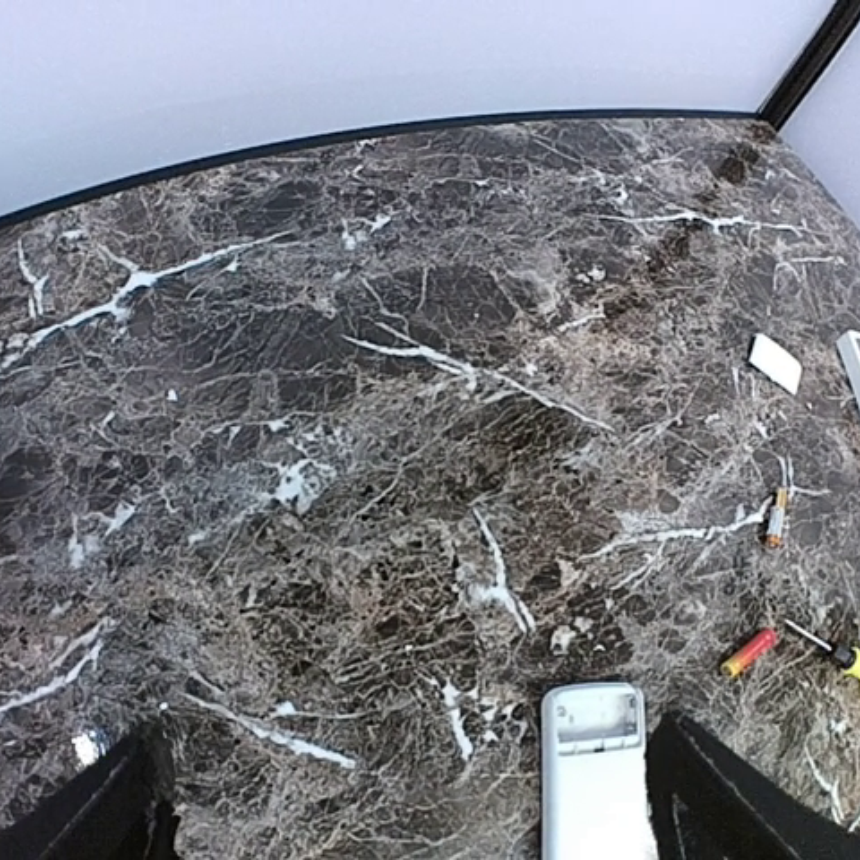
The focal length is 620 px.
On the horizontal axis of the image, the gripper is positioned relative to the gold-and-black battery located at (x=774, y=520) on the left.
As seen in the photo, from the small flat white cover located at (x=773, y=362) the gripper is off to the left.
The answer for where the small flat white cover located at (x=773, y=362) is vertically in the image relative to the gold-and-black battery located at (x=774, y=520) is up.
